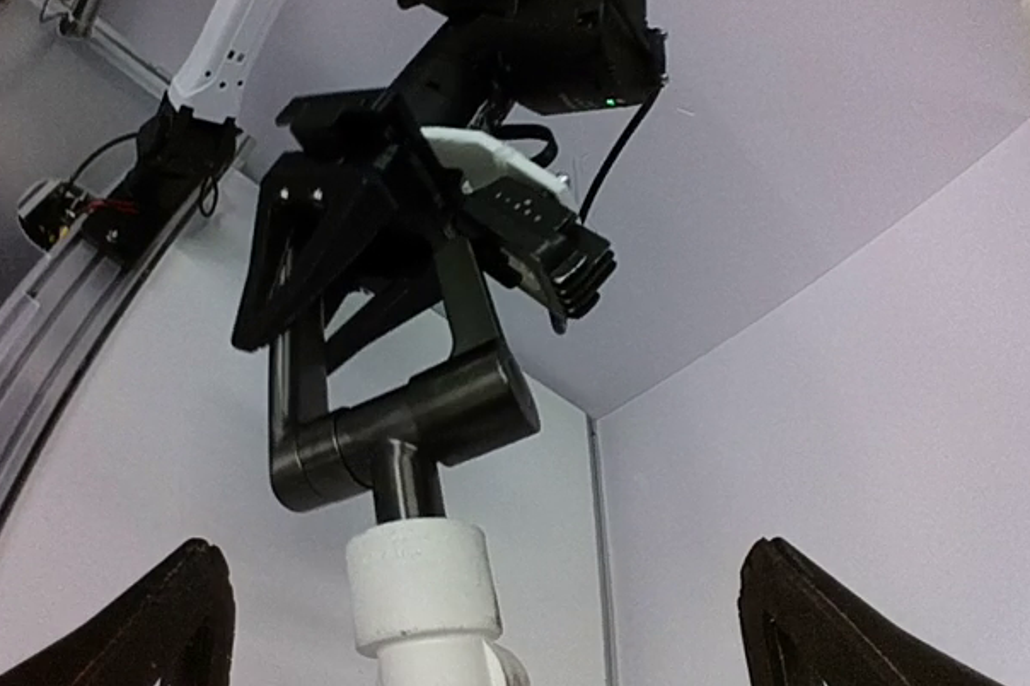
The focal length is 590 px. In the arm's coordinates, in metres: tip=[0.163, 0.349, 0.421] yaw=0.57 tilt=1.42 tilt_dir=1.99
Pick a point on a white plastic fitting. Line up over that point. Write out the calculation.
White plastic fitting: pixel (428, 620)
Spot straight below the gripper: (376, 624)
Error right in the image ≈ 0.008 m
Error up in the image ≈ 0.002 m
Image right, in the arm's axes = (cos(yaw), sin(yaw)) = (cos(0.57), sin(0.57)) = (0.842, 0.540)
Image up, in the arm's axes = (-sin(yaw), cos(yaw)) = (-0.540, 0.842)
Move = error right × image right + error up × image up = 0.008 × (0.842, 0.540) + 0.002 × (-0.540, 0.842) = (0.006, 0.006) m
Goal = tip + move = (0.163, 0.349) + (0.006, 0.006) = (0.169, 0.355) m
Distance to move = √(0.006² + 0.006²) = 0.008 m
Lined up before moving (within 0.02 m)? 0.008 < 0.02, so yes
